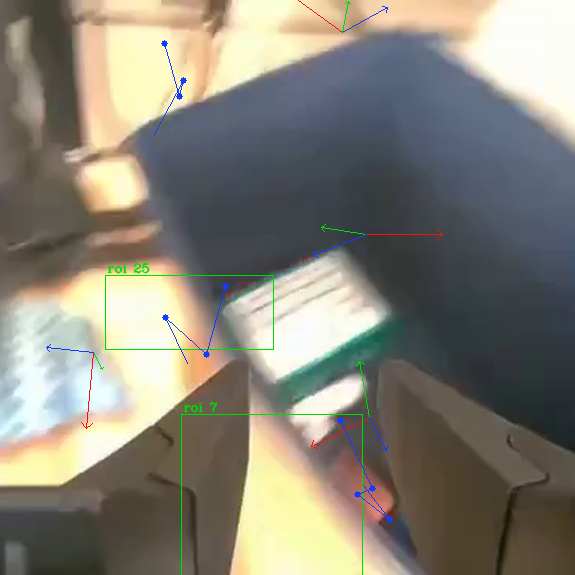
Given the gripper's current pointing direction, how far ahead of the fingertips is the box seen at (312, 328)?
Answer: ~390 mm
